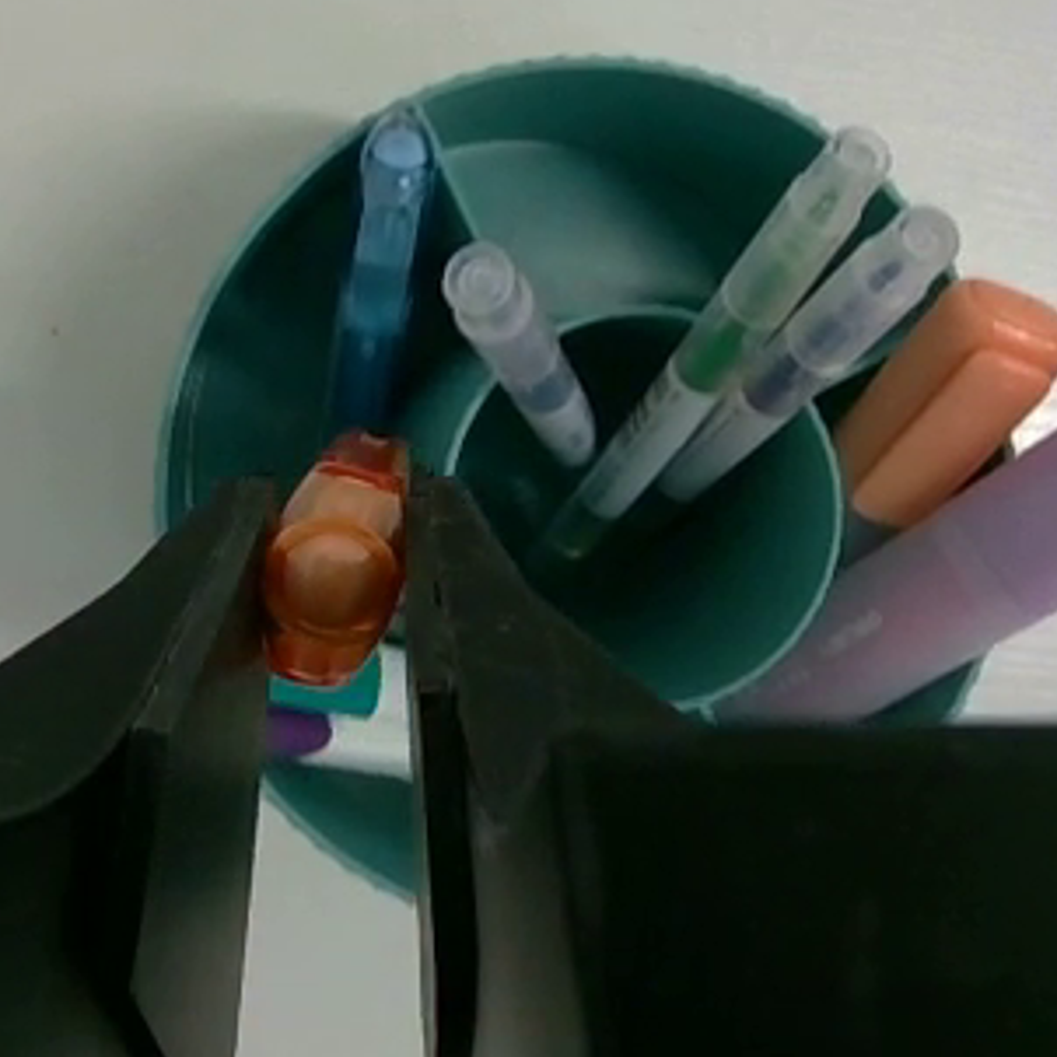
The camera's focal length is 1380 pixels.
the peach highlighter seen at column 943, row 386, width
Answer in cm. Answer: 2.2 cm
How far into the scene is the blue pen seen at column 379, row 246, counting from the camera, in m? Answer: 0.216 m
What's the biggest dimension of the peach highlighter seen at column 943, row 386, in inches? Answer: 1.9 in
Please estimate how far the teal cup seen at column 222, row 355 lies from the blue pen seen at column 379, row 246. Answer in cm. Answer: 3.3 cm
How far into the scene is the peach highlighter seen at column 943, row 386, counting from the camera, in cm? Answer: 22.1 cm
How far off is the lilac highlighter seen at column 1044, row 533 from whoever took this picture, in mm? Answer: 214 mm
